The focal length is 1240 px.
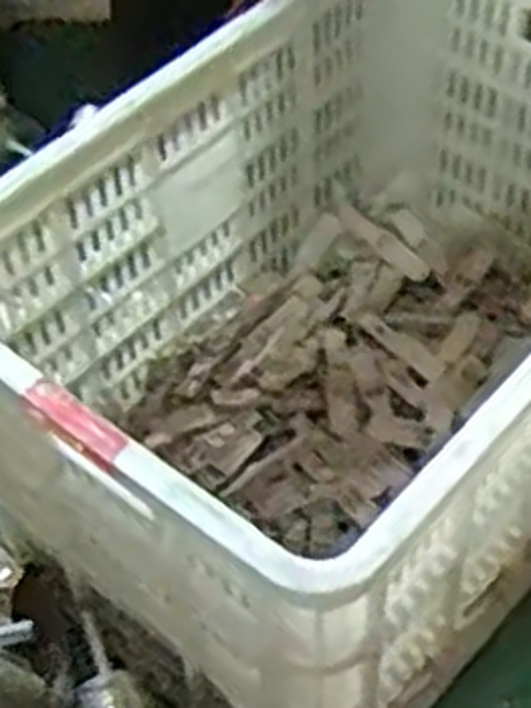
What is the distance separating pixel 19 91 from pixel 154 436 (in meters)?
0.514

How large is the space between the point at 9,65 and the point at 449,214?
1.603ft

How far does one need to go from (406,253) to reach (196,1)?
37.7 cm

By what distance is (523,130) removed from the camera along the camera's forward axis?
40.99 inches

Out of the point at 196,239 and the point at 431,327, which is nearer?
the point at 196,239

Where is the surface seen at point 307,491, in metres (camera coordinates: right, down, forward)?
(0.034, 0.109, 0.978)

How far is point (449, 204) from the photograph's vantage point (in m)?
1.119

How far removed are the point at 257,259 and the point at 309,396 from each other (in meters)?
0.139

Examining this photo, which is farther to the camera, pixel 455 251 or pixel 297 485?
pixel 455 251

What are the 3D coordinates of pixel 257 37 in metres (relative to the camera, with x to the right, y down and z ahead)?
(-0.006, -0.231, 0.912)

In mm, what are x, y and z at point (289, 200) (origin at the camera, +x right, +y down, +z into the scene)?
(21, -131, 1063)

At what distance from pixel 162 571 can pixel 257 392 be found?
0.254 m

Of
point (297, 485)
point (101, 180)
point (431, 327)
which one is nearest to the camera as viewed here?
point (101, 180)

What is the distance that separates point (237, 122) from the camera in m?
0.949

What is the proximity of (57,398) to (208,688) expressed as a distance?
0.232m

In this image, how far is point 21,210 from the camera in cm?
81.8

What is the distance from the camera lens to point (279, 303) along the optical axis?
1.044m

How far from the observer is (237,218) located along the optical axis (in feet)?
3.336

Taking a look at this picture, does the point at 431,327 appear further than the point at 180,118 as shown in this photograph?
Yes

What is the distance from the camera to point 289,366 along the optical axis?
1021 millimetres

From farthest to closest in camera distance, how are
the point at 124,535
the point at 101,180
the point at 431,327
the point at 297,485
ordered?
the point at 431,327 > the point at 297,485 > the point at 101,180 > the point at 124,535

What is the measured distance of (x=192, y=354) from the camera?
1.043 metres

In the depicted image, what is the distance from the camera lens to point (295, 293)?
106.4 centimetres
